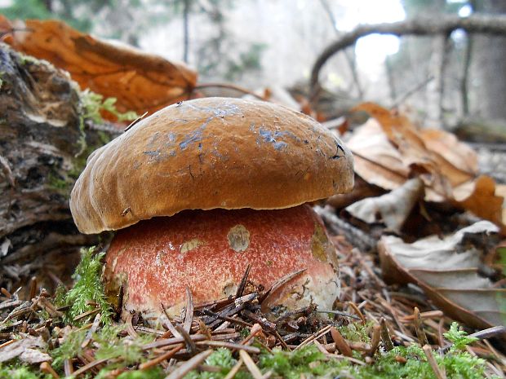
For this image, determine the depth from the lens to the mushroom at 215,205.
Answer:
~16.9 centimetres.
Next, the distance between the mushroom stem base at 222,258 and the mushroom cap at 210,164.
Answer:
~3.7 centimetres.
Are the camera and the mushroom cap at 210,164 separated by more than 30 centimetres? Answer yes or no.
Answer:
No.
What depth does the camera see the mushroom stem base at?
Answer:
~18.4 centimetres.
